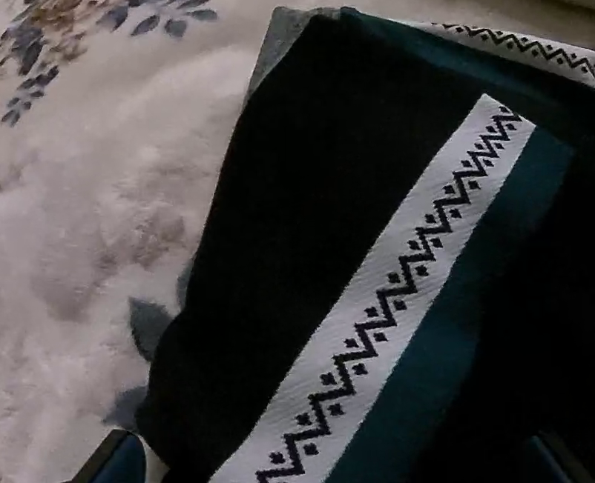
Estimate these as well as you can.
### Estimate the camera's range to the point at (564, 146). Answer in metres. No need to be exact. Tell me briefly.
The point at (564, 146) sits 0.16 metres from the camera.

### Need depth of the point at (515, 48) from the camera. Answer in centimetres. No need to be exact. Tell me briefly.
The distance from the camera to the point at (515, 48) is 18 centimetres.

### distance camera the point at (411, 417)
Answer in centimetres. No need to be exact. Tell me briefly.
Measured from the camera, the point at (411, 417) is 12 centimetres away.

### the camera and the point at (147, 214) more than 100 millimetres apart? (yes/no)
Yes

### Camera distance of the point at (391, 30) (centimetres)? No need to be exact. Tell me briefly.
In camera coordinates, the point at (391, 30) has a depth of 19 centimetres.

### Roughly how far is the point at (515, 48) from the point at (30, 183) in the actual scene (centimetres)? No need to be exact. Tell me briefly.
The point at (515, 48) and the point at (30, 183) sit about 24 centimetres from each other.

